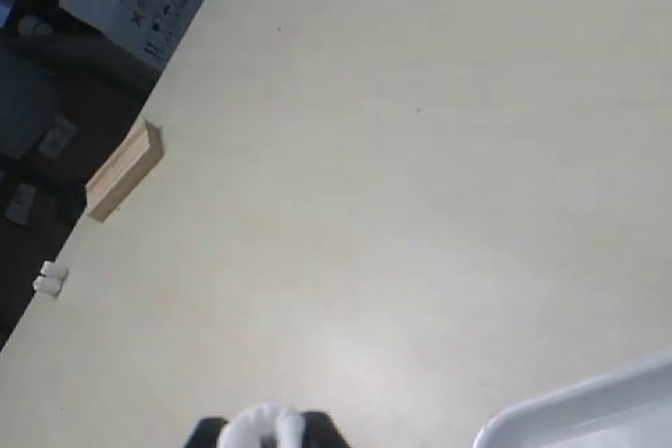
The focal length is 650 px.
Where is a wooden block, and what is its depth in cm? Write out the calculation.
Location: (125, 170)
Opposite edges: (88, 216), (157, 128)
Size in pixels = √((157 - 88)² + (216 - 128)²) = 112 px
Physical size ≈ 12.5 cm
Depth = focal length · physical size / size in pixels = 650 · 12.5 / 112 = 72.5 cm
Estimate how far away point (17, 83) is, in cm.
175.8
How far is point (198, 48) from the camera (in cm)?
74.1
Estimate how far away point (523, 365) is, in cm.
30.5
